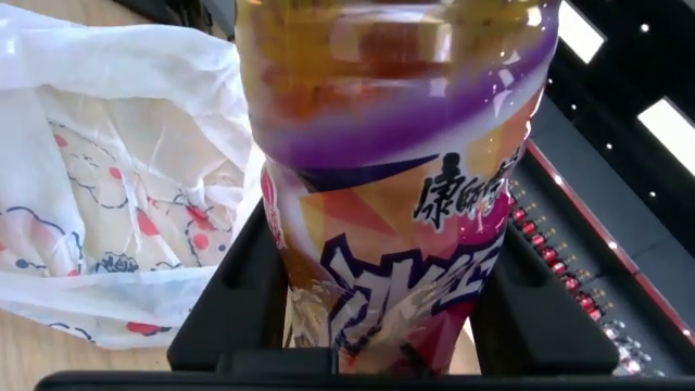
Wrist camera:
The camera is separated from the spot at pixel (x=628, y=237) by 2140 millimeters.
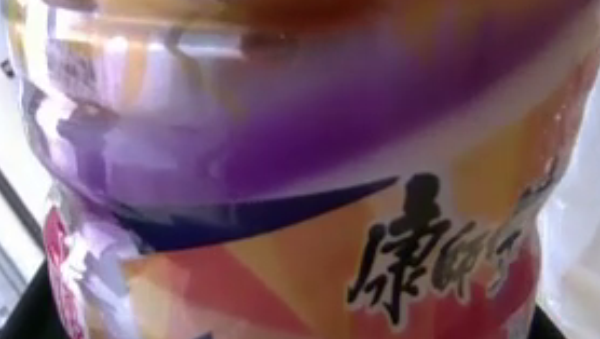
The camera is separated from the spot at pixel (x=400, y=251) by 69 millimeters.
